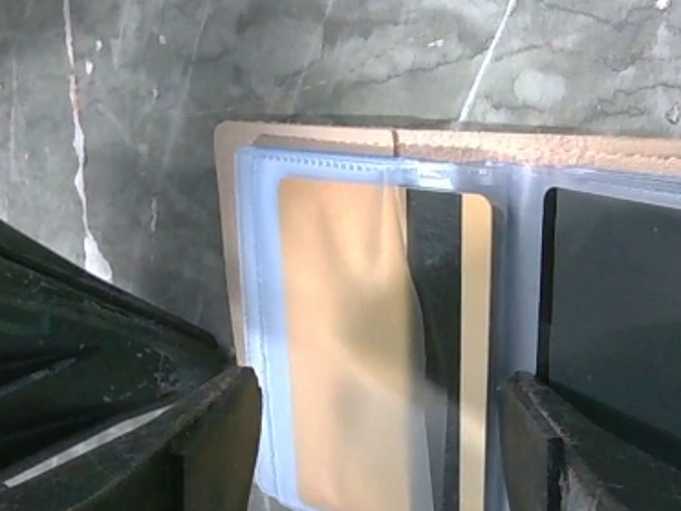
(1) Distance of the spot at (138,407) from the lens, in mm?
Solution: approx. 187 millimeters
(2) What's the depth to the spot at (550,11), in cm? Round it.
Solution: approx. 13 centimeters
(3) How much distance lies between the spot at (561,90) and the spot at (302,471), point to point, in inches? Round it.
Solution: approx. 4 inches
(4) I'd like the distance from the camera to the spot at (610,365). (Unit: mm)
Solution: approx. 123 millimeters
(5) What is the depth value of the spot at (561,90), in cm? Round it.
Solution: approx. 13 centimeters
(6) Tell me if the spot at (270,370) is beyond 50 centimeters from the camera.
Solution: no
